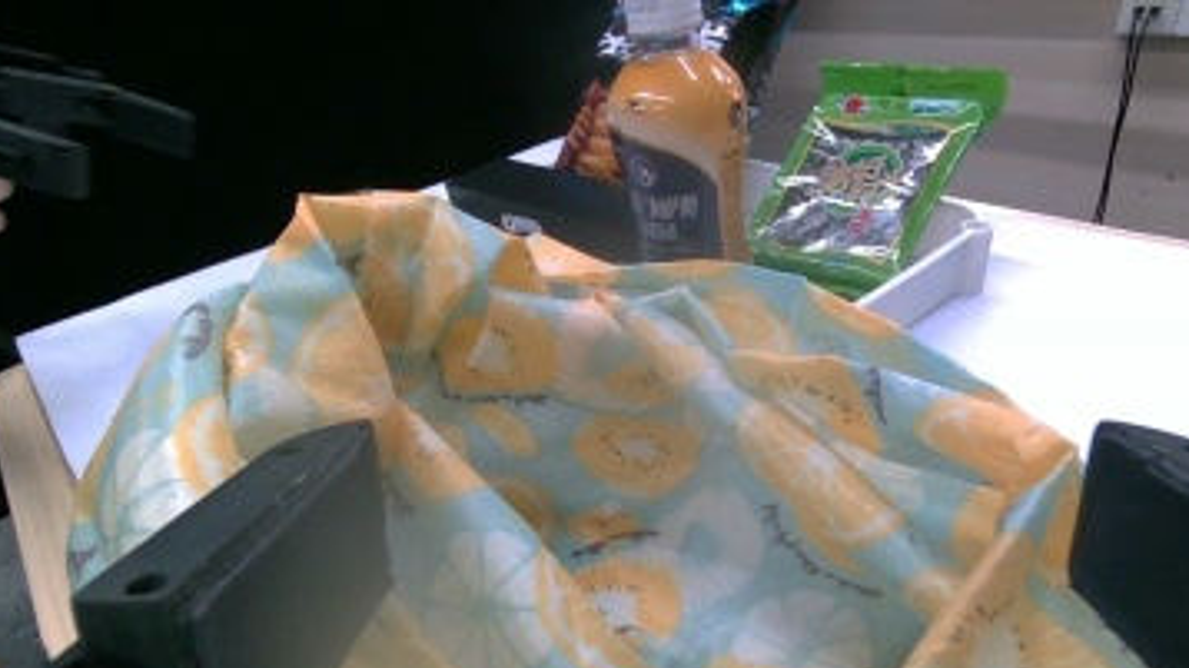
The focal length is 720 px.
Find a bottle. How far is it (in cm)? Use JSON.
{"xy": [679, 108], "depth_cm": 29.0}
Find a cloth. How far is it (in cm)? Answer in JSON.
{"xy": [629, 387], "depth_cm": 21.3}
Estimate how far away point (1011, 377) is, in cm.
32.6
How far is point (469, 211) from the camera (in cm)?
47.1
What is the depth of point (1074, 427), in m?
0.294
